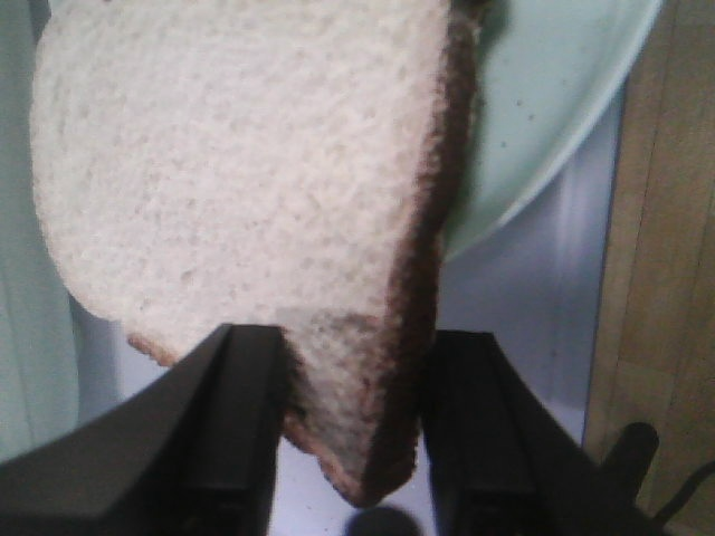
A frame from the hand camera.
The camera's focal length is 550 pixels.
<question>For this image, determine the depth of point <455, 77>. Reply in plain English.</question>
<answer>From the lens, point <455, 77> is about 96 millimetres away.</answer>
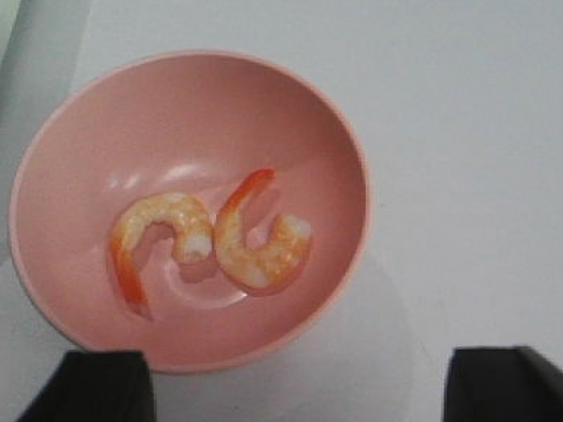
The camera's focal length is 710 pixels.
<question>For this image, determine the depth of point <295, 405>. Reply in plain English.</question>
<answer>From the lens, point <295, 405> is about 294 millimetres away.</answer>
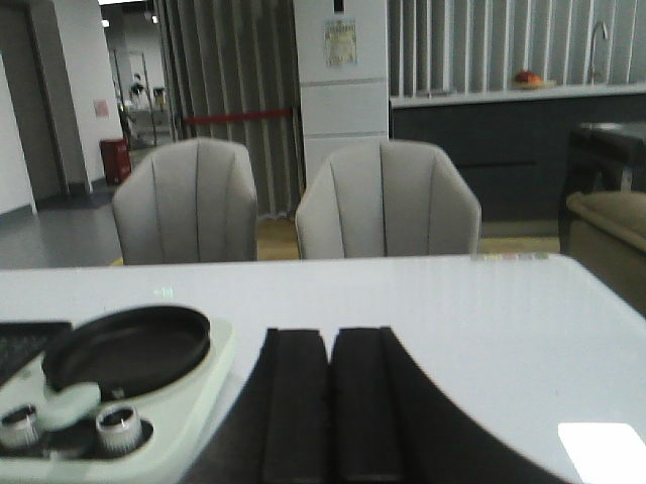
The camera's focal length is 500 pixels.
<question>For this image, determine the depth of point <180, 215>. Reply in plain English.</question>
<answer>From the lens, point <180, 215> is about 1676 millimetres away.</answer>
